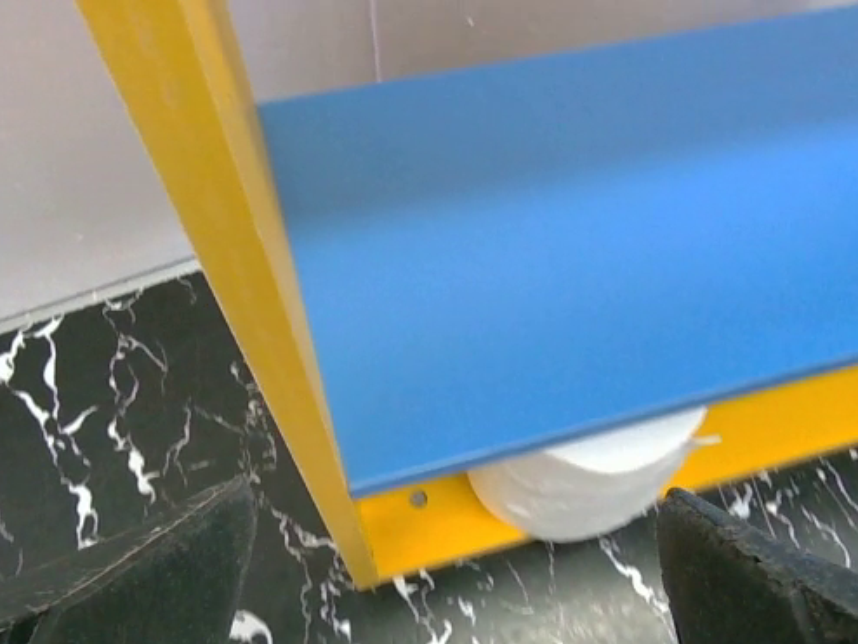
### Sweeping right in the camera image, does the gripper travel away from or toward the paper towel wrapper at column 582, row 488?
toward

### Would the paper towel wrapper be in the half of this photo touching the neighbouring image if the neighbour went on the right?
yes

